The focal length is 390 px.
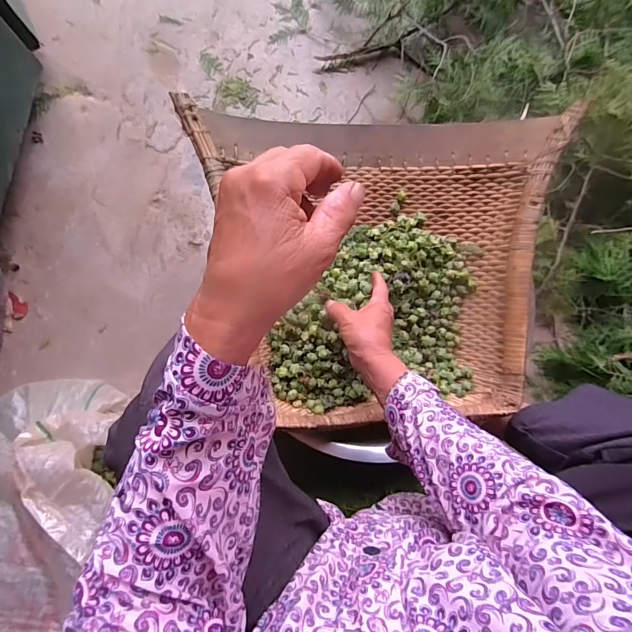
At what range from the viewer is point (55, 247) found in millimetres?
678

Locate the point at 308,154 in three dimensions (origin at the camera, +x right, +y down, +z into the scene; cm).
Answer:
(-0.4, -9.0, 21.3)

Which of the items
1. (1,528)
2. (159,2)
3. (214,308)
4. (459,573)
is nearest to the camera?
(214,308)

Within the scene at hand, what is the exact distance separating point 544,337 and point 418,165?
0.42m

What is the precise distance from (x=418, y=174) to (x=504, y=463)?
0.42 metres

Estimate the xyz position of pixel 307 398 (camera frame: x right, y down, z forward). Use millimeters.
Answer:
(-13, 119, 559)

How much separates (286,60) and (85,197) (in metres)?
0.45

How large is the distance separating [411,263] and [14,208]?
2.241 ft

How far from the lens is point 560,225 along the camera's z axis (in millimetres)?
708

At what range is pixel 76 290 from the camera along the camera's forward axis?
0.68 meters

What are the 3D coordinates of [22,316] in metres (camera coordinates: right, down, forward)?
(-0.504, 0.001, 0.663)

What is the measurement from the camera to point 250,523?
0.871 ft

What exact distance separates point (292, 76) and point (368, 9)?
194 millimetres

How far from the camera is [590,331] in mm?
726

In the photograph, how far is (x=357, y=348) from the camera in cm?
43.7

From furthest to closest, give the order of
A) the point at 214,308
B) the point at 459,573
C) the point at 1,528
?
the point at 1,528, the point at 459,573, the point at 214,308

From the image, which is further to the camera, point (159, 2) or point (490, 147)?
point (159, 2)

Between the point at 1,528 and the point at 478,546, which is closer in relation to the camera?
the point at 478,546

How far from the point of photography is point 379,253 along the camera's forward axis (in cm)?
56.1

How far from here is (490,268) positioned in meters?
0.58

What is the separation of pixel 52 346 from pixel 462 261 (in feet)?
2.30

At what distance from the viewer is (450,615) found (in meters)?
0.23

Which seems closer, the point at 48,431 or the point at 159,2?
the point at 48,431
